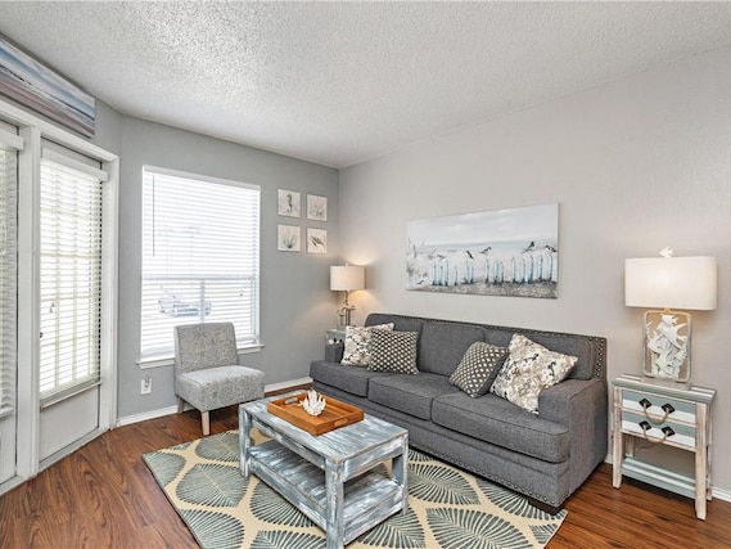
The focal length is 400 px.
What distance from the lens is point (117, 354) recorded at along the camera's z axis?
10.8 ft

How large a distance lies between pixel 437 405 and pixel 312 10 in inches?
97.4

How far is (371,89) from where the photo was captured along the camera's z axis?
2911 millimetres

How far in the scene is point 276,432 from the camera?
226cm

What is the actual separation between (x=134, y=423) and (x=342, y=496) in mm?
2429

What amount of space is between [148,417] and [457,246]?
322 cm

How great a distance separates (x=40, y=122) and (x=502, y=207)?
341 centimetres

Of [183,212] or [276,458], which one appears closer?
[276,458]

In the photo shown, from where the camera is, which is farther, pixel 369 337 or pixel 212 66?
pixel 369 337

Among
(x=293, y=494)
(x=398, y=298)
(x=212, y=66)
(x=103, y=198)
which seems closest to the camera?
(x=293, y=494)

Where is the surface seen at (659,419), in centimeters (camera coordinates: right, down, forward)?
(170, 84, 238)

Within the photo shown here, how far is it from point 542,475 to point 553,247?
5.43 ft

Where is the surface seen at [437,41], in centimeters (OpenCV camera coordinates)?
(41, -135, 233)

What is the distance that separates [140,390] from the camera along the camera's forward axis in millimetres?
3446

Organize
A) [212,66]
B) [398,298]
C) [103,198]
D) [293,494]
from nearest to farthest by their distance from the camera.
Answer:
[293,494] → [212,66] → [103,198] → [398,298]

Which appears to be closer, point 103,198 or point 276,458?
point 276,458

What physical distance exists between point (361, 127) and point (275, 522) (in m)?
3.16

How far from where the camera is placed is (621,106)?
282 cm

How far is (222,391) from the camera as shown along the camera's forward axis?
321 cm

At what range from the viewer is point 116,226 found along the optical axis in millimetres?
3213

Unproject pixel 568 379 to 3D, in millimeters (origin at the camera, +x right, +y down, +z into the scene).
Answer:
(1354, 705, 2723)

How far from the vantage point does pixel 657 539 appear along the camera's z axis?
6.73 ft

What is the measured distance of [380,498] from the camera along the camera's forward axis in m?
2.11
